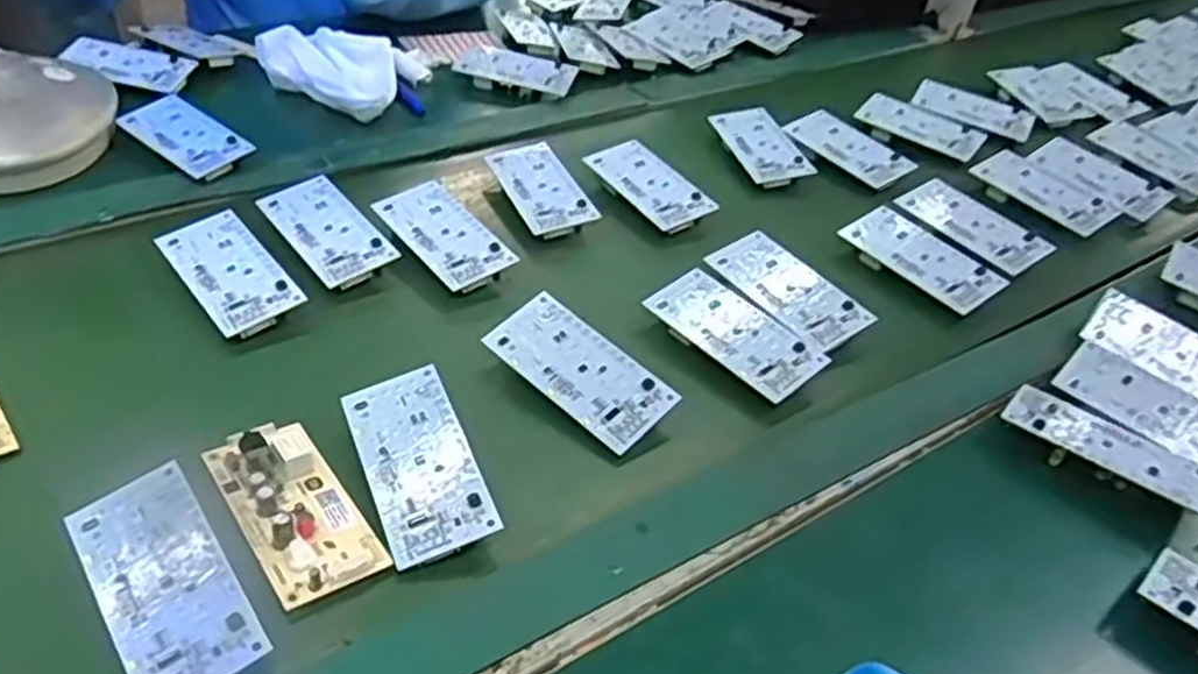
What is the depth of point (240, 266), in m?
0.550
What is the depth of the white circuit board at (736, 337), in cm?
55.5
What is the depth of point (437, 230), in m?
0.604
